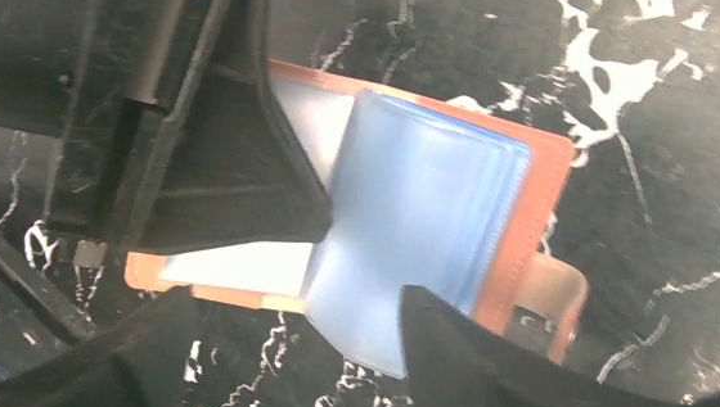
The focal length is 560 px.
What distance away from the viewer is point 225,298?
240 millimetres

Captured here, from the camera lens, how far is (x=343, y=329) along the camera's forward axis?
22.4 centimetres

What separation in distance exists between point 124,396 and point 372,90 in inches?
5.85

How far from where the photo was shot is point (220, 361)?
278 millimetres

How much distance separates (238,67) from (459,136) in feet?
0.255

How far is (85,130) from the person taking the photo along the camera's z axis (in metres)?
0.123

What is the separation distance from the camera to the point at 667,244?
190 mm

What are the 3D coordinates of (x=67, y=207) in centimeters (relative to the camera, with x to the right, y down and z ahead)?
(-7.4, 0.1, 13.3)

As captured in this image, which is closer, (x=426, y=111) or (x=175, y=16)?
(x=175, y=16)

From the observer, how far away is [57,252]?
1.059 feet

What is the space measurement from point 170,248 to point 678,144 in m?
0.162

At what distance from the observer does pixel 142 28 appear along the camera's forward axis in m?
0.115

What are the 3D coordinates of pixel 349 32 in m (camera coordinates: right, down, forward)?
(-0.005, -0.068, 0.225)

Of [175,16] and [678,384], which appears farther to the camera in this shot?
[678,384]

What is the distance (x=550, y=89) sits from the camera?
19.8 cm

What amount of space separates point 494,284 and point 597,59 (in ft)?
0.265

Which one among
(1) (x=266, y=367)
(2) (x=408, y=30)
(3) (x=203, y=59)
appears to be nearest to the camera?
(3) (x=203, y=59)
